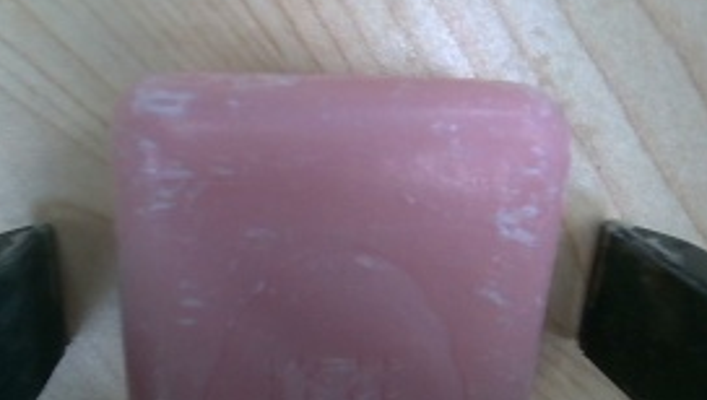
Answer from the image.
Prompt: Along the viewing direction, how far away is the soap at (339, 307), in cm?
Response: about 6.1 centimeters

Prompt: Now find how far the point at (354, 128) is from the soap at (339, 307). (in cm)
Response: about 1.9 centimeters

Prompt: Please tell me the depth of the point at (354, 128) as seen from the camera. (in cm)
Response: about 5.8 centimeters

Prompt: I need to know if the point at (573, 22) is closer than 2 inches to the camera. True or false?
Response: false

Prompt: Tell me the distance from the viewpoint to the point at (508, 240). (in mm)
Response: about 62 millimeters

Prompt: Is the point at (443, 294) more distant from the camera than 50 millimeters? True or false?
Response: true

